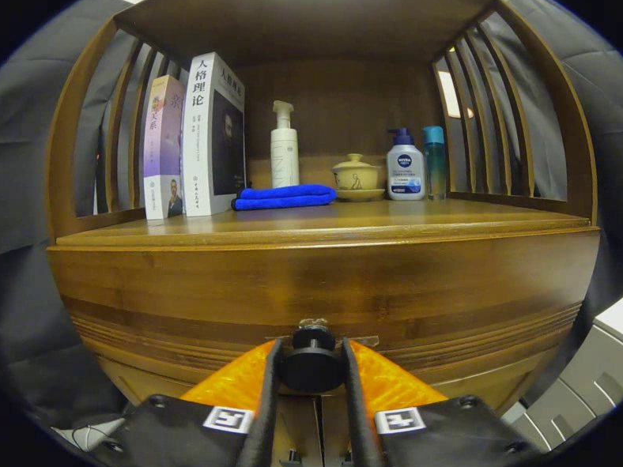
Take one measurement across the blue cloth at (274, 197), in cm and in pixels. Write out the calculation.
Real span ≈ 13.6 cm
Edge pixels: (234, 200), (335, 193)
Span in the image = sqrt((335 - 234)^2 + (200 - 193)^2) = 101 px
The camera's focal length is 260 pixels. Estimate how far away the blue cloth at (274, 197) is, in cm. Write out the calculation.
Distance = focal length * real span / span in the image = 260 * 13.6 / 101 = 35.0 cm
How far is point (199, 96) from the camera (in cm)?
25.4
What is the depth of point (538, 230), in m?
0.15
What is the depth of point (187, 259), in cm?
15.1
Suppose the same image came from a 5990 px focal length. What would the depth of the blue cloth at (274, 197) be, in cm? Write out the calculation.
Distance = focal length * real span / span in the image = 5990 * 13.6 / 101 = 806.6 cm
